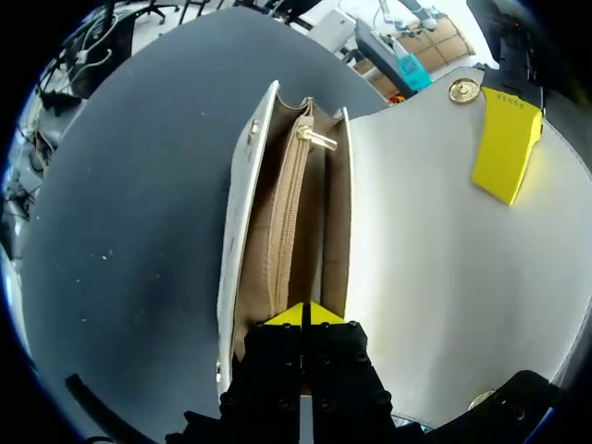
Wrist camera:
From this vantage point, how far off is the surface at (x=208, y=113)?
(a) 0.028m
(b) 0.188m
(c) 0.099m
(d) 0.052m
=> (b) 0.188m
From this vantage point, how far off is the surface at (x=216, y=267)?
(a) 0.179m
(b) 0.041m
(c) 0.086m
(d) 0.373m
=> (a) 0.179m
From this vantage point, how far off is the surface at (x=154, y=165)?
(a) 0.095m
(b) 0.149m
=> (b) 0.149m
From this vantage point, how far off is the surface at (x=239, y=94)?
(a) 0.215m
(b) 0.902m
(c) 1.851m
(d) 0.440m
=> (a) 0.215m
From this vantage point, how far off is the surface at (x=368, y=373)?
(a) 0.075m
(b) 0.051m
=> (b) 0.051m
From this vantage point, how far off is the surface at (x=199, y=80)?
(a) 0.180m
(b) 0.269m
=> (a) 0.180m
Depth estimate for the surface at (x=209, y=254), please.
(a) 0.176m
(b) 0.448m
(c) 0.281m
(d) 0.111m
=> (a) 0.176m
